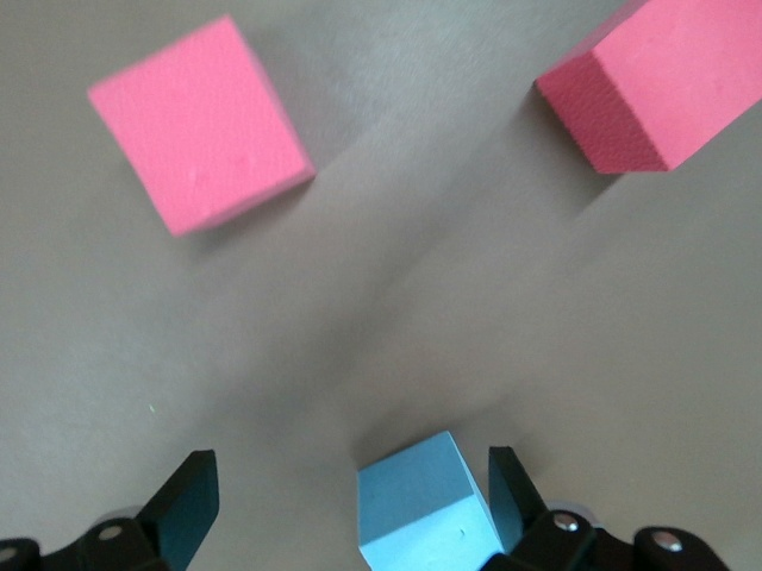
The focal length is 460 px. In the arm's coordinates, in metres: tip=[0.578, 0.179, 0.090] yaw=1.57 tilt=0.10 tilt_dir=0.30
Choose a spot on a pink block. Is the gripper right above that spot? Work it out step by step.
Pink block: pixel (194, 113)
Going straight down, the gripper lands at: (357, 358)
Gap right in the picture ≈ -0.057 m
Gap up in the picture ≈ 0.121 m
Picture right, in the arm's axes = (cos(yaw), sin(yaw)) = (cos(1.57), sin(1.57)) = (0.001, 1.000)
Picture up, in the arm's axes = (-sin(yaw), cos(yaw)) = (-1.000, 0.001)
Move = gap right × picture right + gap up × picture up = -0.057 × (0.001, 1.000) + 0.121 × (-1.000, 0.001) = (-0.121, -0.057) m
Target = tip + move = (0.578, 0.179) + (-0.121, -0.057) = (0.457, 0.122) m
Length of the move = √((-0.121)² + (-0.057)²) = 0.134 m
Lined up (within 0.02 m)? 0.134 ≥ 0.02, so no
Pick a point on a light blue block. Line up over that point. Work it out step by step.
Light blue block: pixel (424, 518)
Going straight down, the gripper lands at: (357, 358)
Gap right in the picture ≈ 0.031 m
Gap up in the picture ≈ -0.061 m
Picture right, in the arm's axes = (cos(yaw), sin(yaw)) = (cos(1.57), sin(1.57)) = (0.001, 1.000)
Picture up, in the arm's axes = (-sin(yaw), cos(yaw)) = (-1.000, 0.001)
Move = gap right × picture right + gap up × picture up = 0.031 × (0.001, 1.000) + (-0.061) × (-1.000, 0.001) = (0.061, 0.031) m
Target = tip + move = (0.578, 0.179) + (0.061, 0.031) = (0.639, 0.210) m
Length of the move = √(0.061² + 0.031²) = 0.068 m
Lined up to begin with (within 0.02 m)? 0.068 ≥ 0.02, so no
